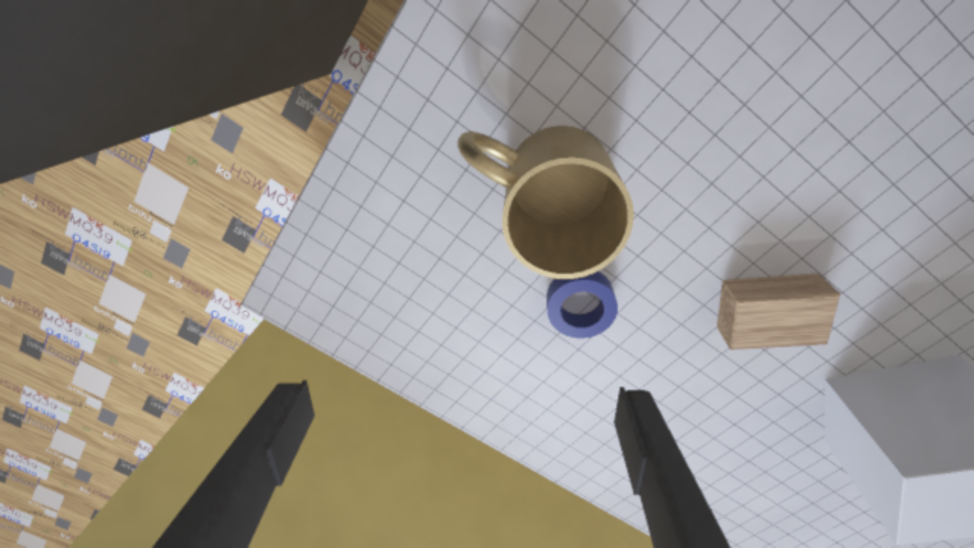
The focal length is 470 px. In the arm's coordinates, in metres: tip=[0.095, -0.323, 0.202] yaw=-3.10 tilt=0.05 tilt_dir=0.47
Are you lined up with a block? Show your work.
Block: at (776, 311)
Spot straight below the gripper: (499, 175)
Gap right in the picture ≈ 0.192 m
Gap up in the picture ≈ -0.081 m
Picture right, in the arm's axes = (cos(yaw), sin(yaw)) = (cos(-3.10), sin(-3.10)) = (-0.999, -0.042)
Picture up, in the arm's axes = (-sin(yaw), cos(yaw)) = (0.042, -0.999)
Move = gap right × picture right + gap up × picture up = 0.192 × (-0.999, -0.042) + (-0.081) × (0.042, -0.999) = (-0.195, 0.073) m
Target = tip + move = (0.095, -0.323) + (-0.195, 0.073) = (-0.100, -0.250) m
Distance to move = √((-0.195)² + 0.073²) = 0.208 m
Lined up (within 0.02 m)? 0.208 ≥ 0.02, so no
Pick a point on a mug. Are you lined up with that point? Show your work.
Mug: at (556, 201)
Spot straight below the gripper: (499, 175)
Gap right in the picture ≈ 0.039 m
Gap up in the picture ≈ -0.016 m
Picture right, in the arm's axes = (cos(yaw), sin(yaw)) = (cos(-3.10), sin(-3.10)) = (-0.999, -0.042)
Picture up, in the arm's axes = (-sin(yaw), cos(yaw)) = (0.042, -0.999)
Move = gap right × picture right + gap up × picture up = 0.039 × (-0.999, -0.042) + (-0.016) × (0.042, -0.999) = (-0.040, 0.014) m
Target = tip + move = (0.095, -0.323) + (-0.040, 0.014) = (0.055, -0.309) m
Distance to move = √((-0.040)² + 0.014²) = 0.042 m
Lined up (within 0.02 m)? 0.042 ≥ 0.02, so no
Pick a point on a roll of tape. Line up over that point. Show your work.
Roll of tape: at (582, 320)
Spot straight below the gripper: (499, 175)
Gap right in the picture ≈ 0.065 m
Gap up in the picture ≈ -0.110 m
Picture right, in the arm's axes = (cos(yaw), sin(yaw)) = (cos(-3.10), sin(-3.10)) = (-0.999, -0.042)
Picture up, in the arm's axes = (-sin(yaw), cos(yaw)) = (0.042, -0.999)
Move = gap right × picture right + gap up × picture up = 0.065 × (-0.999, -0.042) + (-0.110) × (0.042, -0.999) = (-0.070, 0.107) m
Target = tip + move = (0.095, -0.323) + (-0.070, 0.107) = (0.025, -0.216) m
Distance to move = √((-0.070)² + 0.107²) = 0.128 m
Lined up before the move (within 0.02 m)? 0.128 ≥ 0.02, so no
